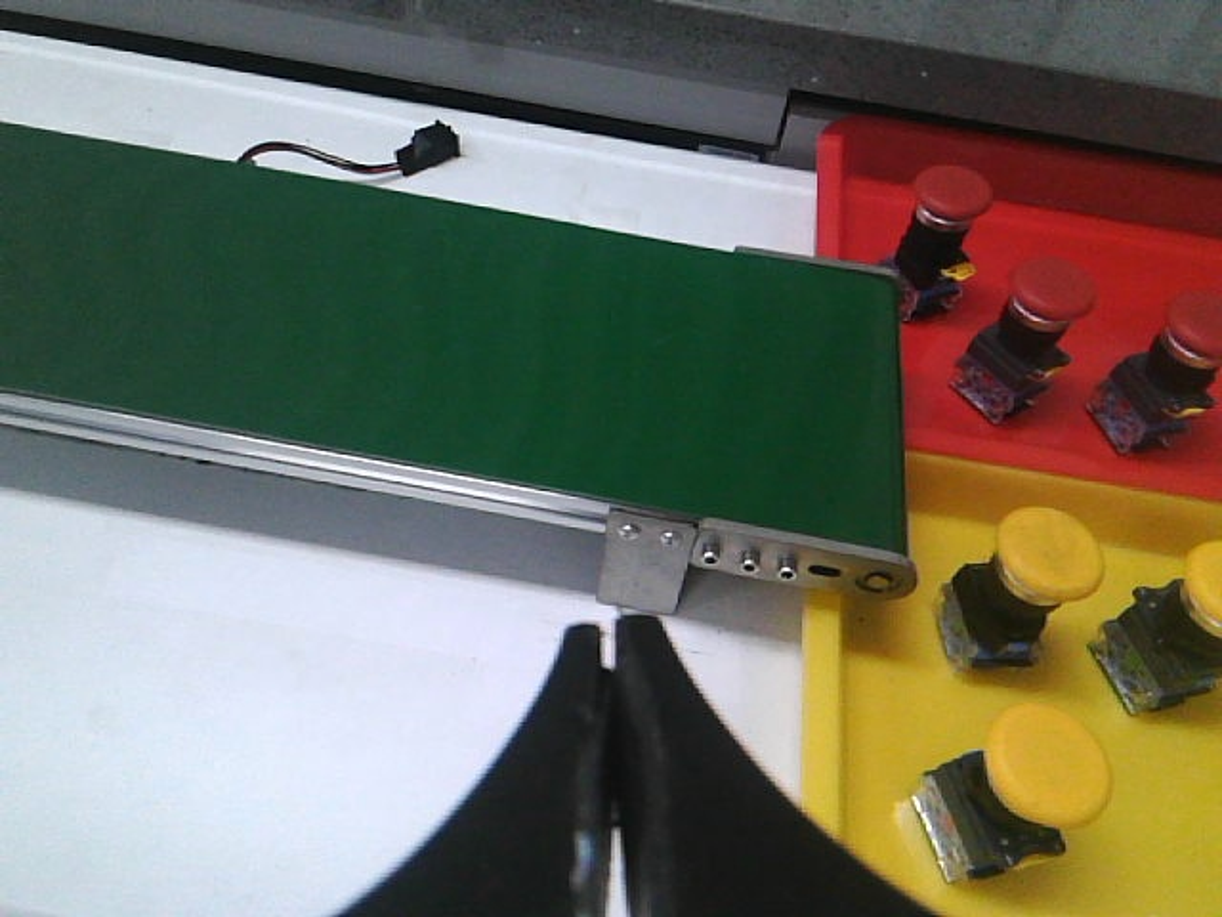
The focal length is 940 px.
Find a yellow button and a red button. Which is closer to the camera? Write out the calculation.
Yellow button: pixel (1045, 765), depth ≈ 28.8 cm
Red button: pixel (951, 191), depth ≈ 46.1 cm
Depths: 28.8 < 46.1
Closer: yellow button
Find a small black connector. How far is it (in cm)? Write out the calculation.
Position in the image: (434, 144)
Edge pixels: (398, 160), (455, 134)
Apparent size = √((455 − 398)² + (160 − 134)²) = 63 px
Physical size ≈ 3.8 cm
Distance = focal length × physical size / apparent size = 940 × 3.8 / 63 = 56.7 cm
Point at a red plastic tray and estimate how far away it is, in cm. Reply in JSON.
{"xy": [1138, 220], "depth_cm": 57.8}
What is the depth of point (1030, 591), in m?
0.335
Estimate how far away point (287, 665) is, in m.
0.369
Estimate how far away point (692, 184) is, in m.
0.575
